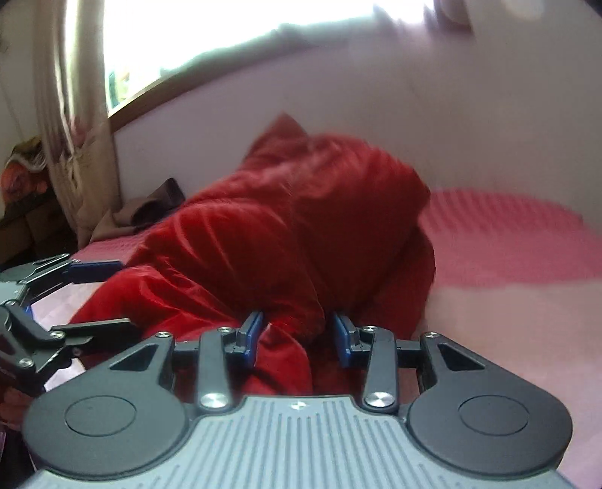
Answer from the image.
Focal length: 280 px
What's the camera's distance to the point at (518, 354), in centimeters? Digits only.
17.5

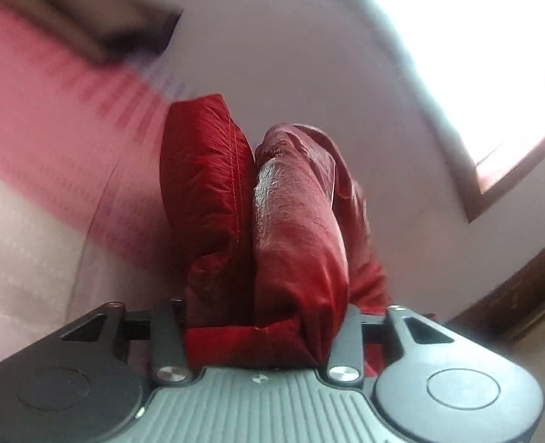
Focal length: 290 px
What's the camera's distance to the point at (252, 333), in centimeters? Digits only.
6.9

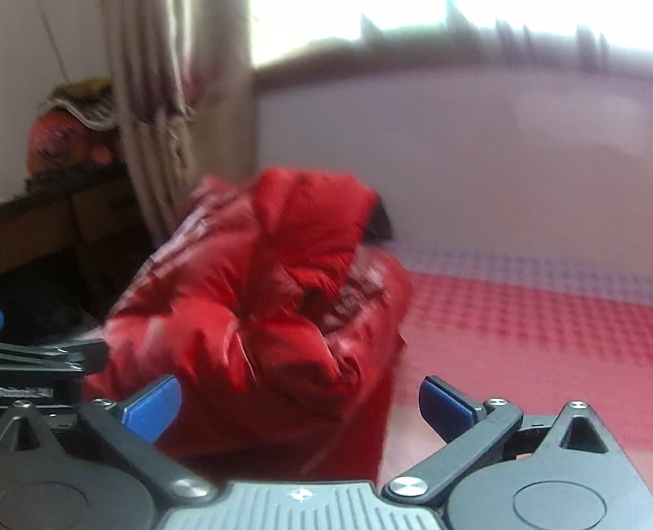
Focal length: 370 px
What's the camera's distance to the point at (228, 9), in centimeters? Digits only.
68.5

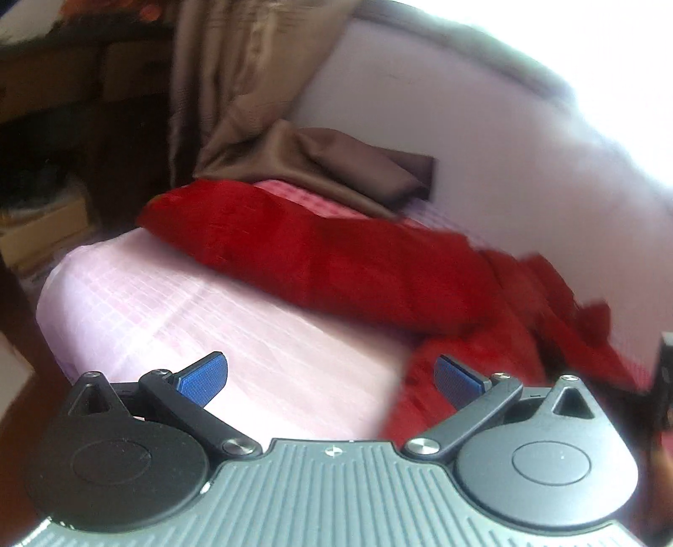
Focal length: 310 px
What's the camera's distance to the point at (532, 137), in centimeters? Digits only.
46.1

